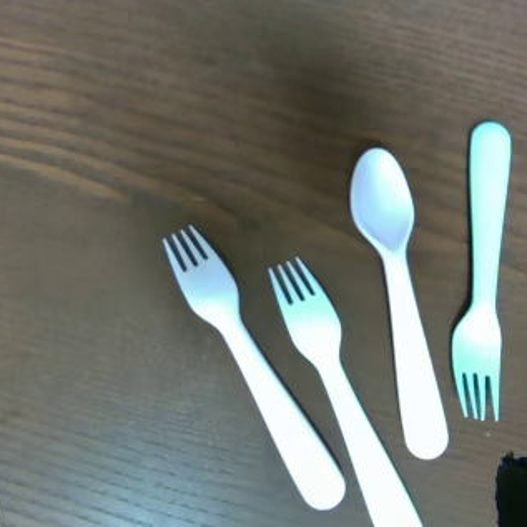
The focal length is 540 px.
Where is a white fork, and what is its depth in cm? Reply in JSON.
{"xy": [476, 336], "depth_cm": 27.9}
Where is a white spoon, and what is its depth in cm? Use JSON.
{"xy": [384, 211], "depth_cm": 29.1}
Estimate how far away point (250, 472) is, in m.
0.271
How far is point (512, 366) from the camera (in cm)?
28.1
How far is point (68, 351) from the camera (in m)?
0.278
